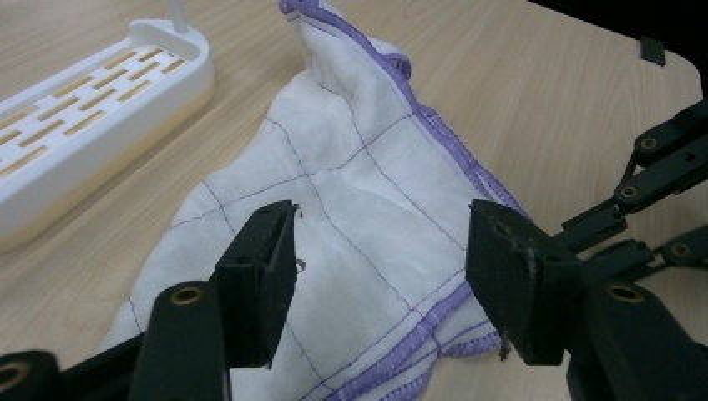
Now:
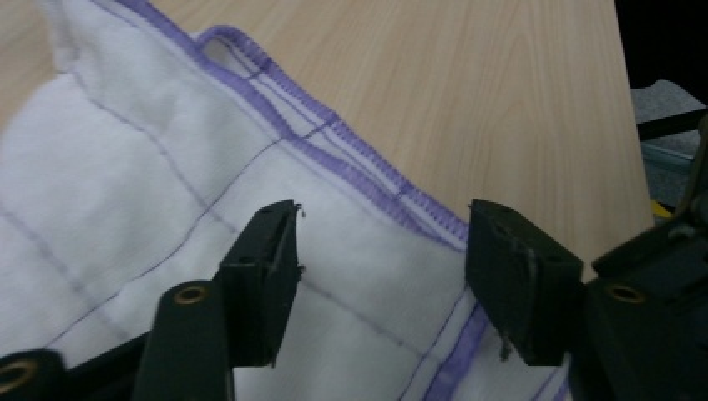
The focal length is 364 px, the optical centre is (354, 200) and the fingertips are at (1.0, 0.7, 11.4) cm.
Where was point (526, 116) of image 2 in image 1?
[627, 151]
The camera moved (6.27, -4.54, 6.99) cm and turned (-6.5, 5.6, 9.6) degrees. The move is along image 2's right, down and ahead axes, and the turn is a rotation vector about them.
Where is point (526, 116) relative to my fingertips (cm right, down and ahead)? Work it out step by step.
In image 1: (627, 151)
Lens distortion: small
Without the rotation = (627, 151) rotated by (6.5, -5.6, -9.6) degrees = (567, 72)
Disparity in y = 72 − 116 = -44 px
Pixels from centre = 72 − 200 = -128 px
Depth = (focal length × move down − pixels from centre × move ahead) ÷ disparity = (364 × (-4.54) − (-128) × 6.99) ÷ (-44) = (-1652.56 − (-894.72)) ÷ (-44) = -757.84 ÷ (-44) = 17.2 cm
Right of the camera = (x − centre x) × depth ÷ focal length = (526 − 354) × 17.2 ÷ 364 = 8.1 cm
Down from the camera = (y − centre y) × depth ÷ focal length = (116 − 200) × 17.2 ÷ 364 = -4.0 cm
Offset = (right, down, depth) − fingertips = (8.1, -4.0, 17.2) − (1.0, 0.7, 11.4) = (7.1, -4.7, 5.8) cm
Between the fingers? no
